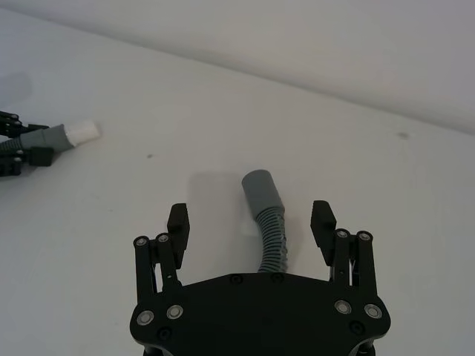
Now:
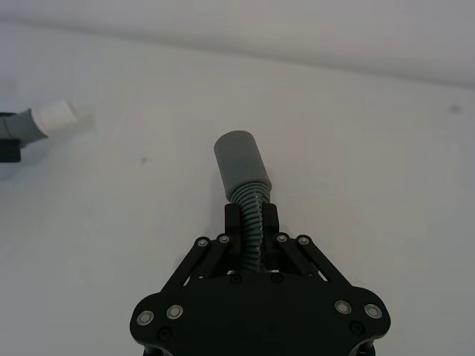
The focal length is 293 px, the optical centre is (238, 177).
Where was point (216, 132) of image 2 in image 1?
[213, 137]
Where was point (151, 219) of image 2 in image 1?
[156, 206]
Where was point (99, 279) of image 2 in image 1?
[113, 251]
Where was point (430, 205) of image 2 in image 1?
[377, 212]
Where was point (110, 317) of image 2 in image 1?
[122, 280]
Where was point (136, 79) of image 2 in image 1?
[145, 83]
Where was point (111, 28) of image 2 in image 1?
[123, 31]
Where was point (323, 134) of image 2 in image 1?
[302, 148]
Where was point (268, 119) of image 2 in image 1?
[258, 130]
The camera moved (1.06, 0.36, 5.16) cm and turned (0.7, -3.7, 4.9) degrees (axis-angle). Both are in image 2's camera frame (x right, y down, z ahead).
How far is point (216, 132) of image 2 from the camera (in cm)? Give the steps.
Match in image 1: (213, 137)
Lens distortion: small
With the camera's turn undone = (213, 137) rotated by (-0.7, 3.7, -4.9) degrees = (229, 142)
Shift in x = 229 - 216 = 13 px
Pixels from centre = 229 - 238 = -9 px
Depth = (focal length * move right - pixels from centre * move ahead) / shift = (293 * 1.06 - (-9) * 5.16) / 13 = (310.58 - (-46.44)) / 13 = 357.02 / 13 = 27.5 cm
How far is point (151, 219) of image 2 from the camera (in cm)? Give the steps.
Match in image 1: (156, 206)
Lens distortion: small
With the camera's turn undone = (156, 206) rotated by (-0.7, 3.7, -4.9) degrees = (179, 215)
Shift in x = 179 - 151 = 28 px
Pixels from centre = 179 - 238 = -59 px
Depth = (focal length * move right - pixels from centre * move ahead) / shift = (293 * 1.06 - (-59) * 5.16) / 28 = (310.58 - (-304.44)) / 28 = 615.02 / 28 = 22.0 cm
